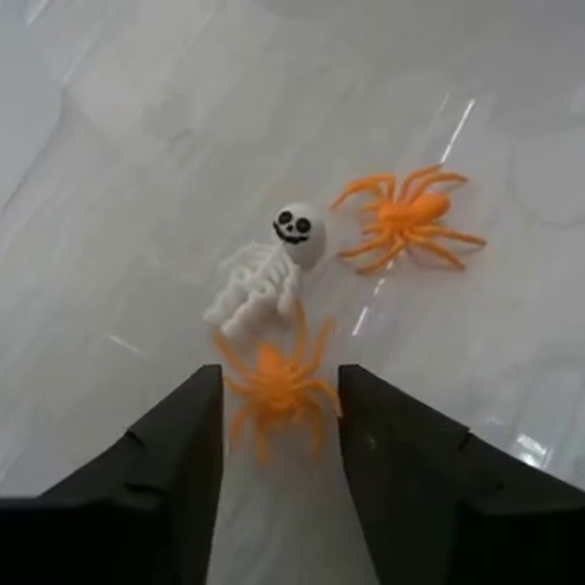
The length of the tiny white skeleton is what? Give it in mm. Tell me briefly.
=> Maybe 34 mm.
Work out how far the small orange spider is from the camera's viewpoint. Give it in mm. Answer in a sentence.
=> Its depth is about 114 mm.
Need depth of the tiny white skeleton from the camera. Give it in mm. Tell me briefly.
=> 114 mm, roughly.
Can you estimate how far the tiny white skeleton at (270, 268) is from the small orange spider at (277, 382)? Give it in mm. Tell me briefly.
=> Just about 25 mm.
